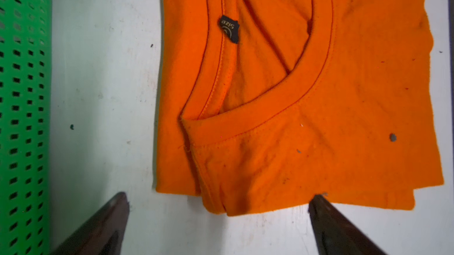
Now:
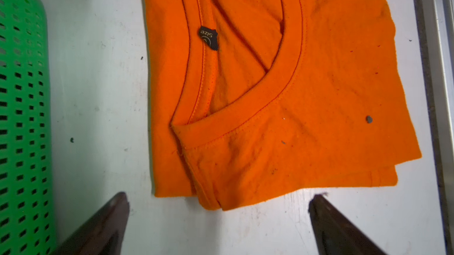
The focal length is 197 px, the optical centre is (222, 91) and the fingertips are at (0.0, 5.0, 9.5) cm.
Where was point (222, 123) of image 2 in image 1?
[236, 123]
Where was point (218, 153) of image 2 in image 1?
[229, 154]
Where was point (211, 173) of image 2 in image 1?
[219, 174]
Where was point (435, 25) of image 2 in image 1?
out of view
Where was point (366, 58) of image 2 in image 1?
[397, 72]
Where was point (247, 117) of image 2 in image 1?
[263, 119]
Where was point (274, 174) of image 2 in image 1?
[286, 184]
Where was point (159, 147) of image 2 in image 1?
[165, 140]
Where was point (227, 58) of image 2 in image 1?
[247, 53]
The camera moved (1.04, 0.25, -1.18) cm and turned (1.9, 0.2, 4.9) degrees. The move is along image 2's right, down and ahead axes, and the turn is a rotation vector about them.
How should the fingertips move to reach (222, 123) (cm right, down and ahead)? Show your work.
Same point in image 1: (236, 123)
Lens distortion: small
With the camera's turn undone = (236, 123) rotated by (-1.9, -0.2, -4.9) degrees = (238, 128)
Shift in x = 238 − 222 = 16 px
Pixels from centre = 238 − 222 = 16 px
Depth = (focal length × move right − pixels from centre × move ahead) ÷ shift = (197 × 1.04 − 16 × (-1.18)) ÷ 16 = (204.88 − (-18.88)) ÷ 16 = 223.76 ÷ 16 = 14.0 cm
Right of the camera ≈ 0.0 cm
Down from the camera ≈ 2.1 cm
From the fingertips = (right, down, depth) − fingertips = (0.0, 2.1, 14.0) − (0.0, 5.0, 9.5) = (0.0, -2.9, 4.5) cm
Between the fingers? no
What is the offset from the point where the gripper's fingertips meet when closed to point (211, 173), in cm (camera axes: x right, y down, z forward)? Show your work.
Same point in image 1: (219, 174)
Lens distortion: small
With the camera's turn undone = (219, 174) rotated by (-1.9, -0.2, -4.9) degrees = (226, 182)
Shift in x = 226 − 211 = 15 px
Pixels from centre = 226 − 222 = 4 px
Depth = (focal length × move right − pixels from centre × move ahead) ÷ shift = (197 × 1.04 − 4 × (-1.18)) ÷ 15 = (204.88 − (-4.72)) ÷ 15 = 209.6 ÷ 15 = 14.0 cm
Right of the camera ≈ -0.8 cm
Down from the camera ≈ 5.5 cm
From the fingertips = (right, down, depth) − fingertips = (-0.8, 5.5, 14.0) − (0.0, 5.0, 9.5) = (-0.8, 0.5, 4.5) cm
Between the fingers? no
